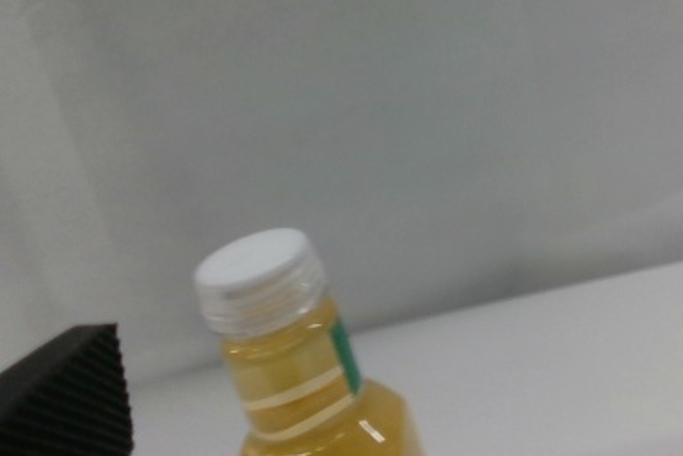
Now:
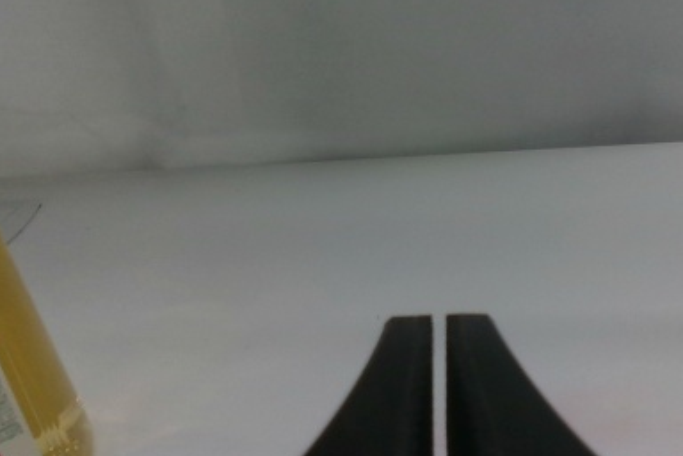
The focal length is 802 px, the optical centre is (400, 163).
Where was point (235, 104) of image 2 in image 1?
[130, 321]
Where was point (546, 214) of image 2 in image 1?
[438, 382]
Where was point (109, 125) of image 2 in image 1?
[4, 363]
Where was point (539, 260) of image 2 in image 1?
[435, 431]
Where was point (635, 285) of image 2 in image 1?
[523, 440]
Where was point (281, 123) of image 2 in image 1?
[178, 333]
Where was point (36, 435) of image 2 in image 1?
out of view
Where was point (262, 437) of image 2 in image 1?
out of view
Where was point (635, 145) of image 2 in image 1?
[512, 299]
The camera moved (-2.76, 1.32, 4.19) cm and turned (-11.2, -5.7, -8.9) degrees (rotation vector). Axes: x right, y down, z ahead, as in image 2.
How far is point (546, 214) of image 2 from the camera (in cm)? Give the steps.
Match in image 1: (438, 382)
Lens distortion: small
Corrected for the turn = (438, 382) rotated by (11.2, 5.7, 8.9) degrees = (494, 231)
Disparity in x = 494 - 546 = -52 px
Pixels from centre = 494 - 400 = 94 px
Depth = (focal length * move right - pixels from centre * move ahead) / disparity = (802 * (-2.76) - 94 * 4.19) / (-52) = (-2213.52 - 393.86) / (-52) = -2607.38 / (-52) = 50.1 cm
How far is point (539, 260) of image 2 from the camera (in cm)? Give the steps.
Match in image 1: (435, 431)
Lens distortion: small
Corrected for the turn = (435, 431) rotated by (11.2, 5.7, 8.9) degrees = (483, 275)
Disparity in x = 483 - 539 = -56 px
Pixels from centre = 483 - 400 = 83 px
Depth = (focal length * move right - pixels from centre * move ahead) / disparity = (802 * (-2.76) - 83 * 4.19) / (-56) = (-2213.52 - 347.77) / (-56) = -2561.29 / (-56) = 45.7 cm
